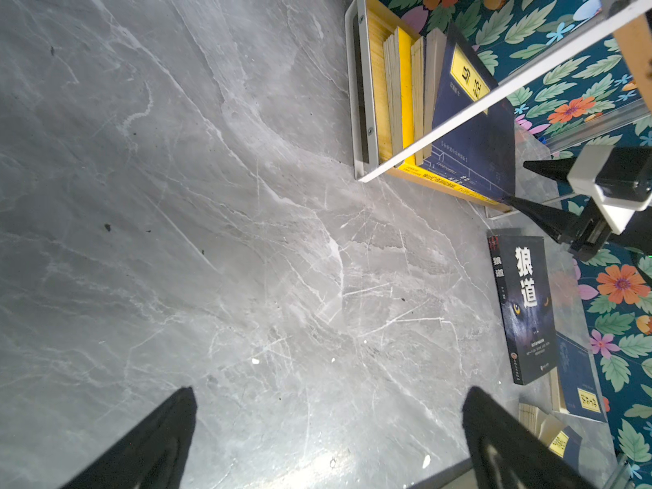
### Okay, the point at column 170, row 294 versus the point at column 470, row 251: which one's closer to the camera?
the point at column 170, row 294

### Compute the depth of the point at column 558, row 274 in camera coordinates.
23.2 inches

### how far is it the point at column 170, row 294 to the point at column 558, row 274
29.1 inches

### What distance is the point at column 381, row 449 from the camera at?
9.7 inches

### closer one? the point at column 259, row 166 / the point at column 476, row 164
the point at column 259, row 166

